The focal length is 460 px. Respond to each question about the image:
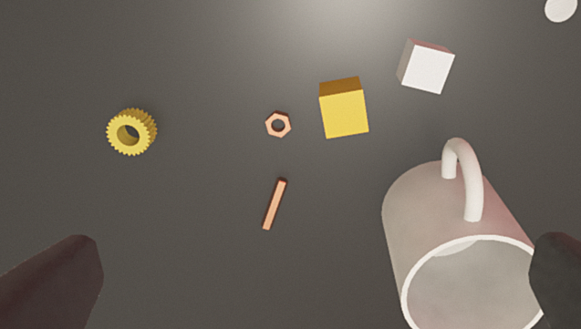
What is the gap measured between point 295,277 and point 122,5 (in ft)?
0.816

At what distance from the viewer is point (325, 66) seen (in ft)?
1.035

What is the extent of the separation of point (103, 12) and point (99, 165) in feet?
0.382

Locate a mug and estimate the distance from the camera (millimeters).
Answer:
(462, 275), 347 millimeters

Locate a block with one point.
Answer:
[424,66]

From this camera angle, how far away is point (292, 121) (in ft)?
1.098

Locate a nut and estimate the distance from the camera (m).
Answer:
(274, 129), 0.332 m

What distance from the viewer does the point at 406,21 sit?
0.982ft

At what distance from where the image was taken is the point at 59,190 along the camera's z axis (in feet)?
1.219

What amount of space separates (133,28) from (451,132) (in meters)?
0.233

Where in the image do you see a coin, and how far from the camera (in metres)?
[560, 5], 0.288 metres

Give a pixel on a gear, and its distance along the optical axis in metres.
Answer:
[126,138], 0.340 metres

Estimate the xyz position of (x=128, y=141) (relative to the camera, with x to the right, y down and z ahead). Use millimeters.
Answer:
(-118, -17, 339)

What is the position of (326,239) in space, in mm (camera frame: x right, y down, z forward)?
(29, 61, 378)

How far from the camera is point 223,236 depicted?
382mm

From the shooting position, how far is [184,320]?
425 mm

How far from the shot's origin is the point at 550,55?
11.94 inches

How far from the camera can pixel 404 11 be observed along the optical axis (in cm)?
29.7

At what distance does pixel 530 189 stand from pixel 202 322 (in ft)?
0.981
